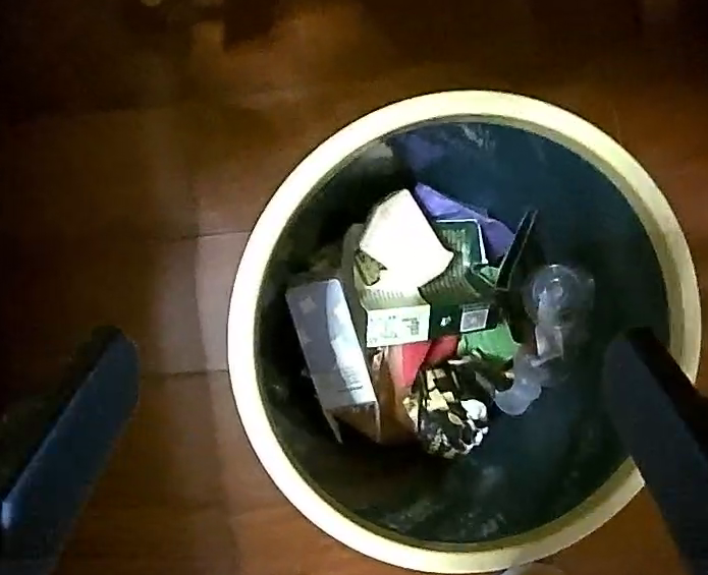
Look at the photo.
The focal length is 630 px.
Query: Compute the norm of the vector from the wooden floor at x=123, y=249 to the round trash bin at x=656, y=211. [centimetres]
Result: Somewhere around 42.0 centimetres.
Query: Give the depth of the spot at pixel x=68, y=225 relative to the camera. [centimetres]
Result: Looks like 51.6 centimetres.
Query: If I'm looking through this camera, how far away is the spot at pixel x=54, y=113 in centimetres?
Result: Depth: 51.5 centimetres.
